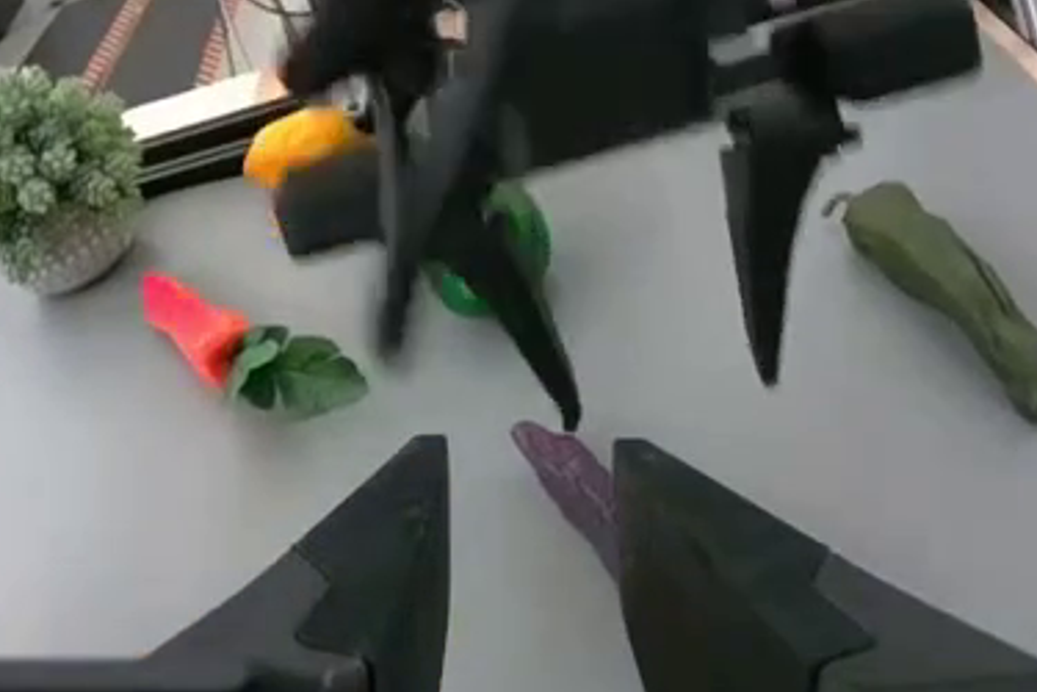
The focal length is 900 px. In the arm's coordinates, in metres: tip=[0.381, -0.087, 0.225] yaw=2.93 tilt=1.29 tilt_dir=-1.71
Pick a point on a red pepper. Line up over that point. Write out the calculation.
Red pepper: at (206, 328)
Spot straight below the gripper: below the picture
Offset right in the picture: about -0.186 m
Offset up in the picture: about 0.301 m
Picture right, in the arm's axes = (cos(yaw), sin(yaw)) = (cos(2.93), sin(2.93)) = (-0.978, 0.210)
Picture up, in the arm's axes = (-sin(yaw), cos(yaw)) = (-0.210, -0.978)
Move = offset right * picture right + offset up * picture up = -0.186 * (-0.978, 0.210) + 0.301 * (-0.210, -0.978) = (0.119, -0.333) m
New position = tip + move = (0.381, -0.087) + (0.119, -0.333) = (0.500, -0.420) m
Distance to move = sqrt(0.119^2 + (-0.333)^2) = 0.354 m
Lined up before moving (within 0.02 m)? 0.354 >= 0.02, so no
